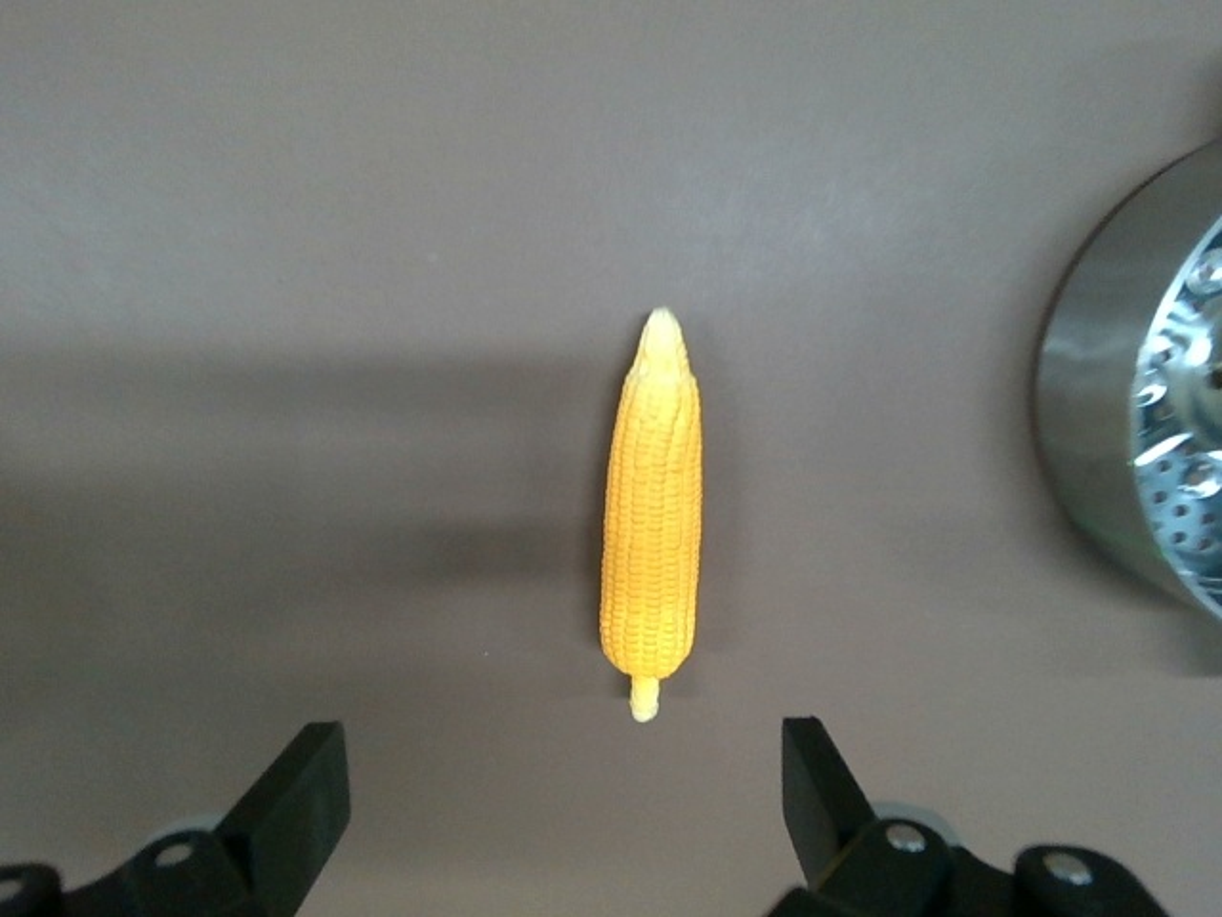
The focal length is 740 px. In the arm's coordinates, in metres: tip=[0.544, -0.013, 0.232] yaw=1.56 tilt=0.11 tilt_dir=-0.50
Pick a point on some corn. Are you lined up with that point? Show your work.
Corn: at (652, 524)
Going straight down, the gripper lands at: (608, 506)
Offset right in the picture ~ 0.021 m
Offset up in the picture ~ -0.007 m
Picture right, in the arm's axes = (cos(yaw), sin(yaw)) = (cos(1.56), sin(1.56)) = (0.011, 1.000)
Picture up, in the arm's axes = (-sin(yaw), cos(yaw)) = (-1.000, 0.011)
Move = offset right * picture right + offset up * picture up = 0.021 * (0.011, 1.000) + (-0.007) * (-1.000, 0.011) = (0.007, 0.021) m
Target = tip + move = (0.544, -0.013) + (0.007, 0.021) = (0.551, 0.008) m
Distance to move = sqrt(0.007**2 + 0.021**2) = 0.022 m
Lined up (within 0.02 m)? 0.022 >= 0.02, so no
